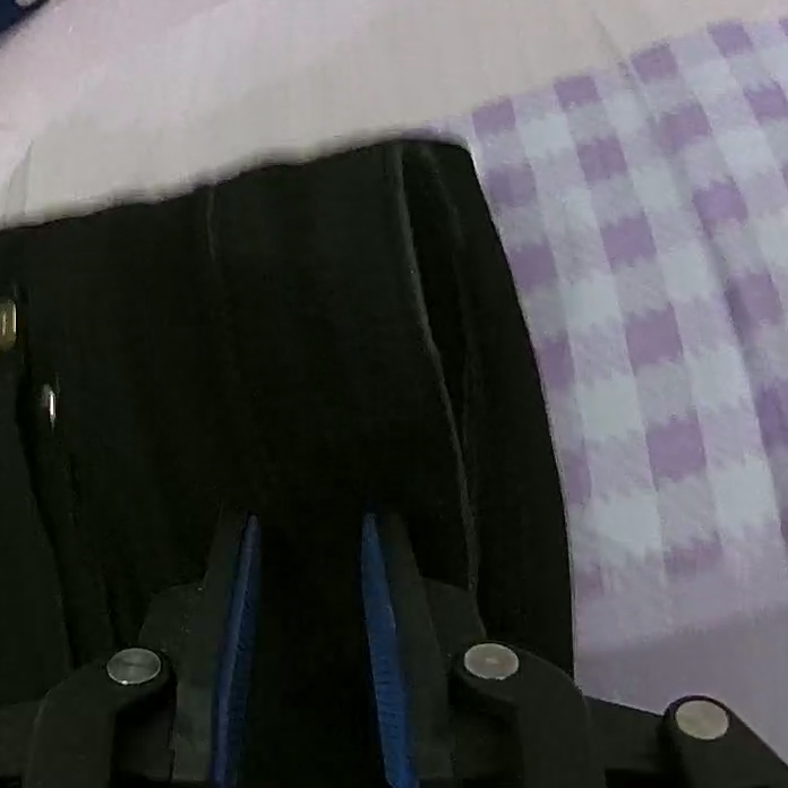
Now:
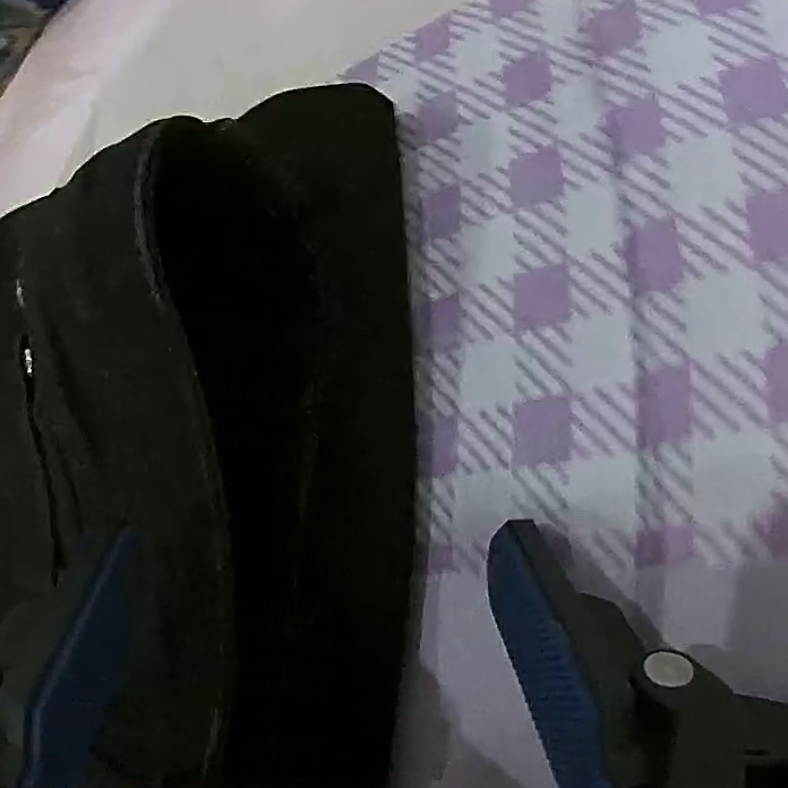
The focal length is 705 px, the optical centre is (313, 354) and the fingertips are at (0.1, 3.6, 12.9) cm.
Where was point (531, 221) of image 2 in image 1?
[631, 275]
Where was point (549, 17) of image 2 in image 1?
[617, 111]
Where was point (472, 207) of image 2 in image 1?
[566, 265]
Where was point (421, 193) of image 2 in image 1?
[505, 251]
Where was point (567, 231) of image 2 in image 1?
[668, 283]
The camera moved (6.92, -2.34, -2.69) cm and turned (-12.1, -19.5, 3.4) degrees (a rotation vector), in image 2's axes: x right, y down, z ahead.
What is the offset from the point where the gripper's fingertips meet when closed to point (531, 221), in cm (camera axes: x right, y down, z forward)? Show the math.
Match in image 1: (631, 275)
Lens distortion: large, but it mostly cancels out here
Without the rotation = (631, 275) rotated by (12.1, 19.5, -3.4) degrees = (1011, 38)
Shift in x = 1011 − 531 = 480 px
Pixels from centre = 1011 − 313 = 698 px
Depth = (focal length × move right − pixels from centre × move ahead) / shift = (705 × 6.92 − 698 × (-2.69)) / 480 = (4878.6 − (-1877.62)) / 480 = 6756.22 / 480 = 14.1 cm
Right of the camera ≈ 4.6 cm
Down from the camera ≈ -2.8 cm
Offset = (right, down, depth) − fingertips = (4.6, -2.8, 14.1) − (0.1, 3.6, 12.9) = (4.5, -6.4, 1.2) cm
Between the fingers? no
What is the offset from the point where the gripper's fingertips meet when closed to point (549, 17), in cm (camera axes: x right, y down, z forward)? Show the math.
Match in image 1: (617, 111)
Lens distortion: large, but it mostly cancels out here
Without the rotation = (617, 111) rotated by (12.1, 19.5, -3.4) degrees = (1009, -205)
Shift in x = 1009 − 549 = 460 px
Pixels from centre = 1009 − 313 = 696 px
Depth = (focal length × move right − pixels from centre × move ahead) / shift = (705 × 6.92 − 696 × (-2.69)) / 460 = (4878.6 − (-1872.24)) / 460 = 6750.84 / 460 = 14.7 cm
Right of the camera ≈ 5.6 cm
Down from the camera ≈ -8.0 cm
Offset = (right, down, depth) − fingertips = (5.6, -8.0, 14.7) − (0.1, 3.6, 12.9) = (5.5, -11.6, 1.8) cm
Between the fingers? no
